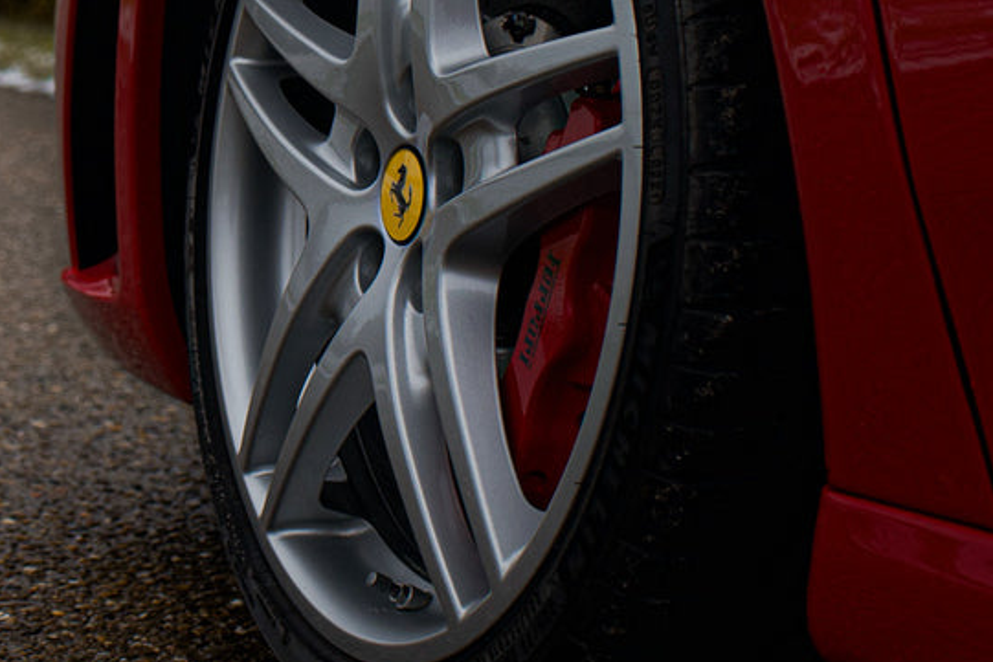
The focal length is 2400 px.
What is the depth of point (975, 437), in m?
1.03
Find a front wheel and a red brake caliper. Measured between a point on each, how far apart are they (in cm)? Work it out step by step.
Front wheel: at (492, 215), depth ≈ 125.0 cm
Red brake caliper: at (560, 321), depth ≈ 123.7 cm
Difference in the image plane ≈ 6.4 cm
Depth difference = 125.0 − 123.7 = 1.3 cm
Distance = √(difference in the image plane² + depth difference²) = √(6.4² + 1.3²) = 6.5 cm
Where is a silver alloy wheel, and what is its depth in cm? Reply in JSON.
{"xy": [391, 228], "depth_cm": 134.2}
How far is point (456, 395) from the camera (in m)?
1.26
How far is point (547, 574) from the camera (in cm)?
117.2
